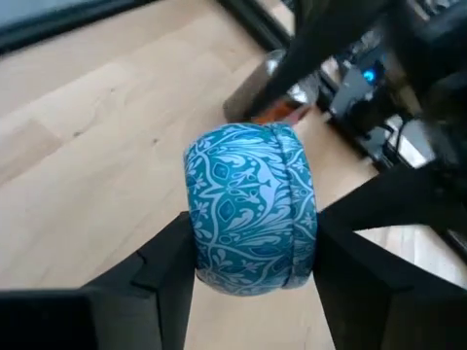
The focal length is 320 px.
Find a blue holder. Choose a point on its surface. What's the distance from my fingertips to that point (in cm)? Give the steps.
Where the fingertips would meet: pixel (257, 228), depth: about 10.9 cm
Blue holder: pixel (250, 190), depth: about 9.2 cm
Ahead = object depth - fingertip depth = 9.2 - 10.9 = -1.7 cm
Right of the fingertips: about -0.4 cm
Down from the fingertips: about -1.4 cm
Straight-line distance = sqrt(ahead^2 + right^2 + down^2) = sqrt((-1.7)^2 + (-0.4)^2 + (-1.4)^2) = 2.2 cm
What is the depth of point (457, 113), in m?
0.14
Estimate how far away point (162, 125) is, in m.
0.34
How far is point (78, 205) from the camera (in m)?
0.26
